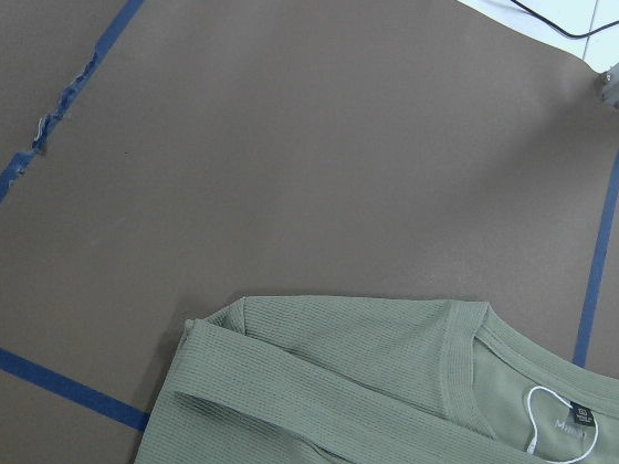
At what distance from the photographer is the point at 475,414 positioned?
0.333m

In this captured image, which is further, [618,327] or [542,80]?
[542,80]

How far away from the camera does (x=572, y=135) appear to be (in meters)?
0.425

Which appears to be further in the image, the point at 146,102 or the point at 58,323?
the point at 146,102

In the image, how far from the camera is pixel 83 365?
291 mm

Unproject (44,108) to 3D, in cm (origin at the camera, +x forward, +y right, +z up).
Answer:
(33.1, -17.2, 8.0)

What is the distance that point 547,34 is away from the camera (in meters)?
0.602

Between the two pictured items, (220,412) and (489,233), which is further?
(489,233)

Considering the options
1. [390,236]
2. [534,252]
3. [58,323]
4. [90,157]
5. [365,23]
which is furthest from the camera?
[365,23]

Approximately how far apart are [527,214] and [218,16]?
27.6 centimetres

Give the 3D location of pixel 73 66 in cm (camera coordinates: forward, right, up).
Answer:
(34.5, -15.9, 11.1)

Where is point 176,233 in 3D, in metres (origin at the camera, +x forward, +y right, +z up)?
(0.326, -0.085, -0.001)

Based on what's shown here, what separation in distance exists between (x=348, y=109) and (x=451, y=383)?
20.6 centimetres

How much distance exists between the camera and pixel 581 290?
1.255ft

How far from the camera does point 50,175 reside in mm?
319

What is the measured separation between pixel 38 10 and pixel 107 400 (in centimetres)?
26.6

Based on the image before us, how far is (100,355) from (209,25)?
0.796 feet

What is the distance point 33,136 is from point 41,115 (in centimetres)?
1.6

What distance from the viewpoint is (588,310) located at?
37.9 centimetres

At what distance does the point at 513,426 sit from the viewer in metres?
0.337

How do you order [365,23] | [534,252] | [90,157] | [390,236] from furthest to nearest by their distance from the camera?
[365,23], [534,252], [390,236], [90,157]

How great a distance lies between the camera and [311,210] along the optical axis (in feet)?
1.154

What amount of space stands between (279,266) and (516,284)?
173 millimetres
